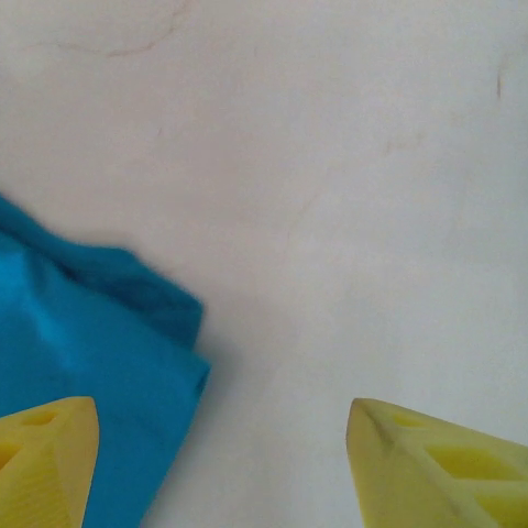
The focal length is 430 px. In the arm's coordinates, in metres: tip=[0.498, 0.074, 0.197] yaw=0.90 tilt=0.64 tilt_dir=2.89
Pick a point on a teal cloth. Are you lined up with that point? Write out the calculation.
Teal cloth: at (10, 318)
Spot straight below the gripper: (306, 351)
Gap right in the picture ≈ -0.212 m
Gap up in the picture ≈ 0.018 m
Picture right, in the arm's axes = (cos(yaw), sin(yaw)) = (cos(0.90), sin(0.90)) = (0.622, 0.783)
Picture up, in the arm's axes = (-sin(yaw), cos(yaw)) = (-0.783, 0.622)
Move = gap right × picture right + gap up × picture up = -0.212 × (0.622, 0.783) + 0.018 × (-0.783, 0.622) = (-0.146, -0.155) m
Goal = tip + move = (0.498, 0.074) + (-0.146, -0.155) = (0.352, -0.081) m
Distance to move = √((-0.146)² + (-0.155)²) = 0.213 m
Lined up (within 0.02 m)? 0.213 ≥ 0.02, so no
